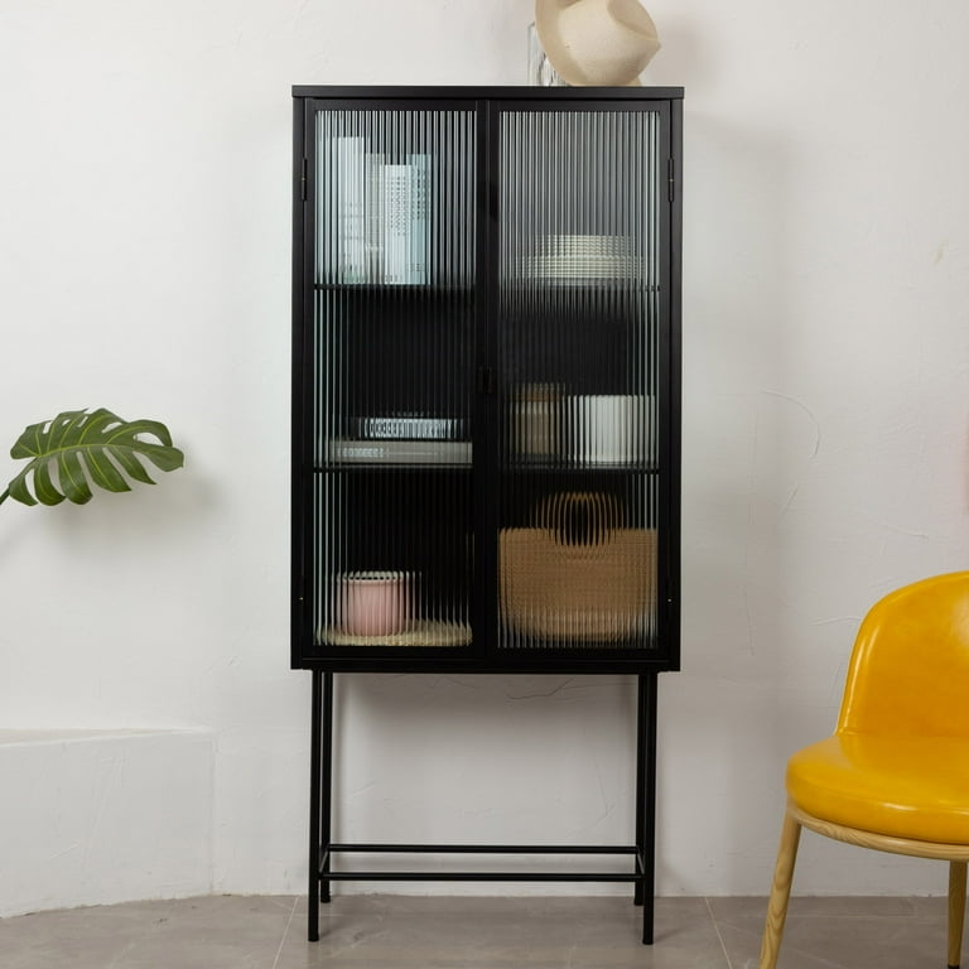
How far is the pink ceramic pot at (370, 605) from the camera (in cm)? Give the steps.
Edges: (339, 606), (409, 606)
Real size ≈ 14.9 cm
Apparent size = 409 - 339 = 70 px
Focal length ≈ 1080 px
Distance from the camera = focal length · real size / apparent size = 1080 · 14.9 / 70 = 229.9 cm
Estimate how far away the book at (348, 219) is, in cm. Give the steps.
Edges: (349, 136), (348, 284)
Real size ≈ 31.0 cm
Apparent size = √((349 - 348)² + (284 - 136)²) = 148 px
Distance from the camera = focal length · real size / apparent size = 1080 · 31.0 / 148 = 226.2 cm
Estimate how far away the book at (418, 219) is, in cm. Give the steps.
Edges: (420, 153), (421, 285)
Real size ≈ 27.7 cm
Apparent size = √((421 - 420)² + (285 - 153)²) = 132 px
Distance from the camera = focal length · real size / apparent size = 1080 · 27.7 / 132 = 226.6 cm
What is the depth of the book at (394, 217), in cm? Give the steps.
Edges: (396, 163), (395, 285)
Real size ≈ 25.6 cm
Apparent size = √((396 - 395)² + (285 - 163)²) = 122 px
Distance from the camera = focal length · real size / apparent size = 1080 · 25.6 / 122 = 226.6 cm
